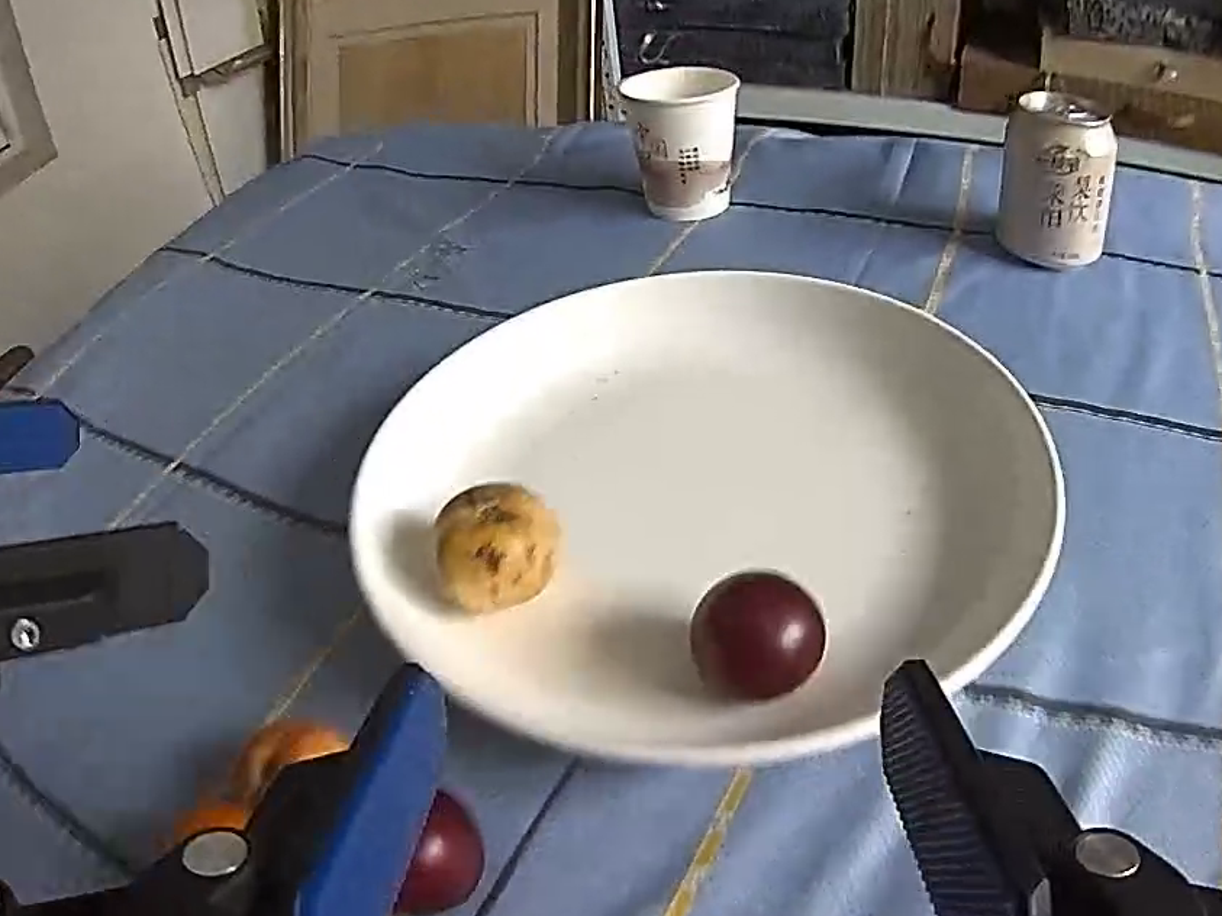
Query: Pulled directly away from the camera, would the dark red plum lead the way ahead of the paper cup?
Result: No.
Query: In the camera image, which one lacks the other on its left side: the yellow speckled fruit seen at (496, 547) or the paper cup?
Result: The yellow speckled fruit.
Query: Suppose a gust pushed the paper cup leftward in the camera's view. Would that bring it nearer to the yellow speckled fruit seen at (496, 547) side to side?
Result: Yes.
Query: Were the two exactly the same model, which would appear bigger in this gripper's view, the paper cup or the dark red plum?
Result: The dark red plum.
